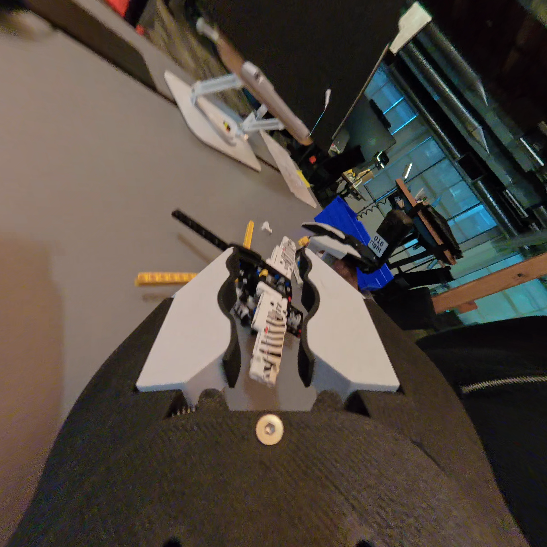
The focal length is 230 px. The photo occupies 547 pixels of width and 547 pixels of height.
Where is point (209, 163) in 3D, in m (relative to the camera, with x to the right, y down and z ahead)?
(-0.113, -0.194, 0.406)

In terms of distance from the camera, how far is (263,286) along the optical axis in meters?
0.24

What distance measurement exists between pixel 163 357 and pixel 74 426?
0.076 feet

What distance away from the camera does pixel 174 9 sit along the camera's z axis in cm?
326.4

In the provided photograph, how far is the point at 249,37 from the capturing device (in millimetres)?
319

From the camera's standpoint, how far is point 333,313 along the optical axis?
0.284 ft

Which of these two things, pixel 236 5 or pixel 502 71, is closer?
pixel 236 5

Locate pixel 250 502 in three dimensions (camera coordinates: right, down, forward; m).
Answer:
(-0.004, 0.041, 0.041)

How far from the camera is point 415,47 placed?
14.636ft

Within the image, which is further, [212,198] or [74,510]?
[212,198]

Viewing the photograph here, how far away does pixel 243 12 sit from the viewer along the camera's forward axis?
296mm

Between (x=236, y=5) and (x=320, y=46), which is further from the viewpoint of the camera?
(x=320, y=46)

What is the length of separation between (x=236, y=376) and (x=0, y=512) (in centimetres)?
12.8

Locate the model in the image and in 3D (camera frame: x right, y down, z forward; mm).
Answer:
(271, 310), at (-2, 37, 227)

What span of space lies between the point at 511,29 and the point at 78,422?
17.600 ft

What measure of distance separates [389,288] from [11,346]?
9.197 ft

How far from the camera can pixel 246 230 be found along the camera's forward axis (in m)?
0.36

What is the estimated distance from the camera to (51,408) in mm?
128
